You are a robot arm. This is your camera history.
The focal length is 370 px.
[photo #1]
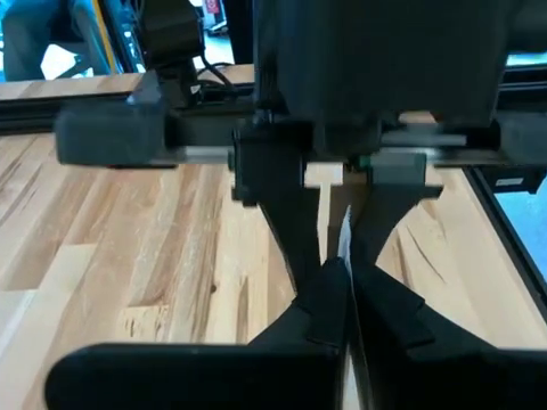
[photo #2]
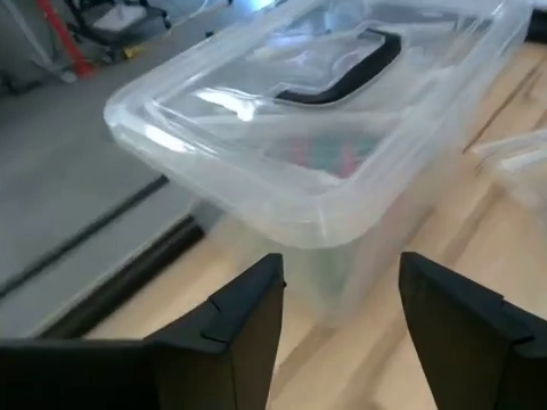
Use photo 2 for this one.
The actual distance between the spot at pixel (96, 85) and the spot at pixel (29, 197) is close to 104.1 cm.
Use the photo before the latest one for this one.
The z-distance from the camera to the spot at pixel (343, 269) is 9.2 cm.
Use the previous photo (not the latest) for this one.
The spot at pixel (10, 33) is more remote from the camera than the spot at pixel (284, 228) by 192.7 cm.
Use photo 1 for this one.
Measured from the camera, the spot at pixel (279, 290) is 34.0 cm away.
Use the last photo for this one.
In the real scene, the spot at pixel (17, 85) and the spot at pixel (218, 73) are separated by 274.8 cm, point to point.
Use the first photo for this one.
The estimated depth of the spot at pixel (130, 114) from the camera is 12.5 cm.
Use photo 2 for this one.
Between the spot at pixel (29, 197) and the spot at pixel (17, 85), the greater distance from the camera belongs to the spot at pixel (17, 85).
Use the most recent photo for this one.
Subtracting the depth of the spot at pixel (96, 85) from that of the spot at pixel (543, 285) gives -223.9 cm.
